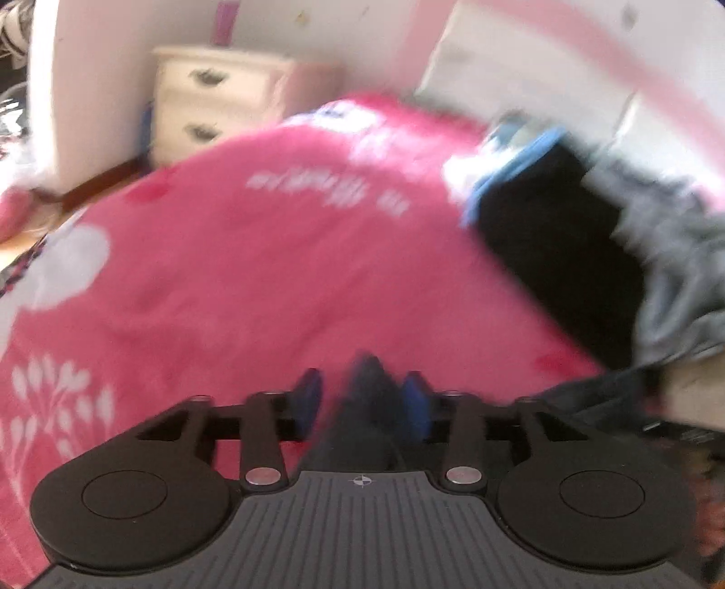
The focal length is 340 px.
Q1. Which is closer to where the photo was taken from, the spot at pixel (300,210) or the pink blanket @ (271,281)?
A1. pink blanket @ (271,281)

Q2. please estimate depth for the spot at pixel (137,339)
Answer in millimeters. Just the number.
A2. 170

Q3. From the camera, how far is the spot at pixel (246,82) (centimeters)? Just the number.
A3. 73.3

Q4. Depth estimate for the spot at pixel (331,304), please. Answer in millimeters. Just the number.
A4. 244

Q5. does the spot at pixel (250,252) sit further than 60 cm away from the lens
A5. no

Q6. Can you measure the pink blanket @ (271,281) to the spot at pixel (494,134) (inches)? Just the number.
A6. 30.6

